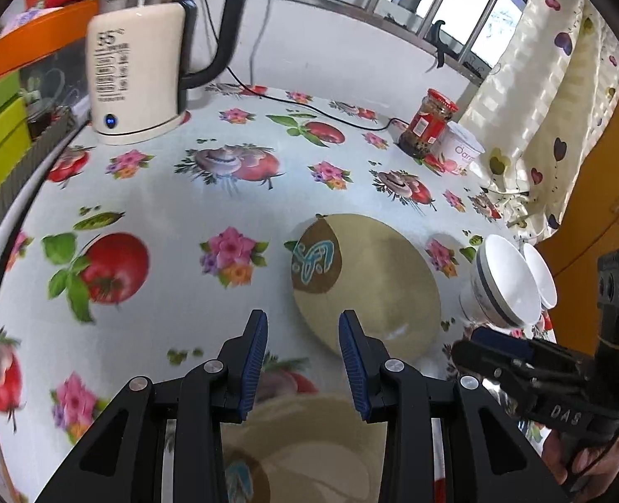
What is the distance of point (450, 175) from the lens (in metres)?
0.462

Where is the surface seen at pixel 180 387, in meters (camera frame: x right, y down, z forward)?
(-0.044, 0.047, 0.070)

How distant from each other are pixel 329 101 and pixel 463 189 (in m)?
0.335

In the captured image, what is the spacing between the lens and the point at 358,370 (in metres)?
0.080

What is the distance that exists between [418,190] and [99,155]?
45.6cm

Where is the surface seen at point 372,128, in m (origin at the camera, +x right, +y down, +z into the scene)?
(0.125, -0.242, 0.452)

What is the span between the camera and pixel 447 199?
39.0 centimetres

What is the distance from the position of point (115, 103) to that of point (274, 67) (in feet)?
1.171

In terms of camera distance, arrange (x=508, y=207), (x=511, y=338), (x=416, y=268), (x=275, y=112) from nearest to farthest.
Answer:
(x=511, y=338)
(x=416, y=268)
(x=275, y=112)
(x=508, y=207)

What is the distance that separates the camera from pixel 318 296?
0.632 feet

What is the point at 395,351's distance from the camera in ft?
0.609

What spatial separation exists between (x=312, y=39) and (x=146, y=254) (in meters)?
0.507

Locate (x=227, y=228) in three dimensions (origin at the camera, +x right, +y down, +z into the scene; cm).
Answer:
(-7.3, -2.0, 21.9)

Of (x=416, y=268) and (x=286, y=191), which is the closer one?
(x=416, y=268)

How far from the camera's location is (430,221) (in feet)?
1.080

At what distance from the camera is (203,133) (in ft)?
0.956

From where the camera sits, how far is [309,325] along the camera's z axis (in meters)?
0.172

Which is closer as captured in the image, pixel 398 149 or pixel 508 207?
pixel 398 149

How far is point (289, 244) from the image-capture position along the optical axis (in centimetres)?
22.9

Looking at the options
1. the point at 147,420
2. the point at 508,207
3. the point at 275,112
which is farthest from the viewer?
the point at 508,207

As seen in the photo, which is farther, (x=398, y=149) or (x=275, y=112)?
(x=398, y=149)

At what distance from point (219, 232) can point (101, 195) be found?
139 mm

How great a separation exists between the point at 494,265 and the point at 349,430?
0.804 ft
